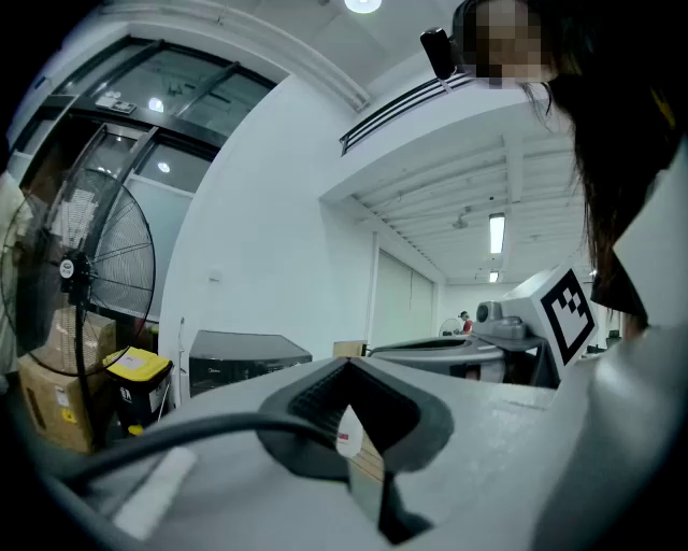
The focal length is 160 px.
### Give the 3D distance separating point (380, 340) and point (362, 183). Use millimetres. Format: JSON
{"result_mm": 2518}

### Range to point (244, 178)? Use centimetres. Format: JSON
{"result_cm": 123.7}

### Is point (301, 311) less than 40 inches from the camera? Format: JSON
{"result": false}

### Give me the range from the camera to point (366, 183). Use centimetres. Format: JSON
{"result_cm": 155.3}

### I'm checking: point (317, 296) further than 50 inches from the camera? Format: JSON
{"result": true}

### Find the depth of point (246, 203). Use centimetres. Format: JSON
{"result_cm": 126.6}

